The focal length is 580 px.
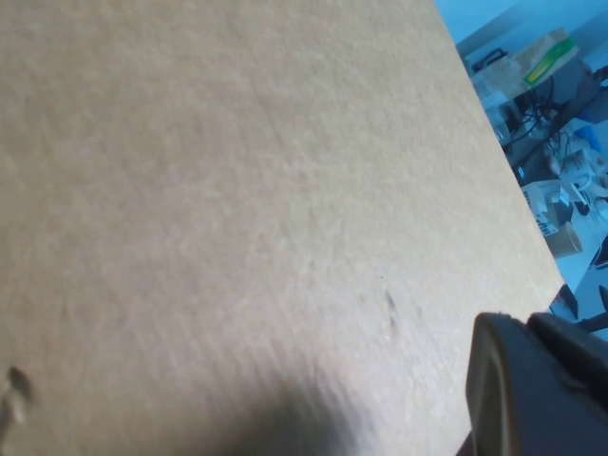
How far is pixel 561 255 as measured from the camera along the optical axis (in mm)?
1189

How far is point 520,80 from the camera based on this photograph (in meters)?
1.143

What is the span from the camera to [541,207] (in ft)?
3.678

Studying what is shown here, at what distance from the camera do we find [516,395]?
0.083 metres

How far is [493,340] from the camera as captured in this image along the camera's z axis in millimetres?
103

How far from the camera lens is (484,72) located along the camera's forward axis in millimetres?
1163

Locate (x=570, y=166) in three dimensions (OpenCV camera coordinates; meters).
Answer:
(0.754, -0.191, 1.660)

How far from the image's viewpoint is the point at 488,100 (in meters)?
1.172

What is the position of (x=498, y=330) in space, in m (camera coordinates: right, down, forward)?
(0.035, 0.018, 0.106)

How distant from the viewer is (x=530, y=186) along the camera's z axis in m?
1.149

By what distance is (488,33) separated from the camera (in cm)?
114.3

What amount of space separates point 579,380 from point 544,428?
0.018 metres

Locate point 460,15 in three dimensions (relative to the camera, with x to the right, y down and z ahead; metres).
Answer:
(0.258, -0.364, 0.972)
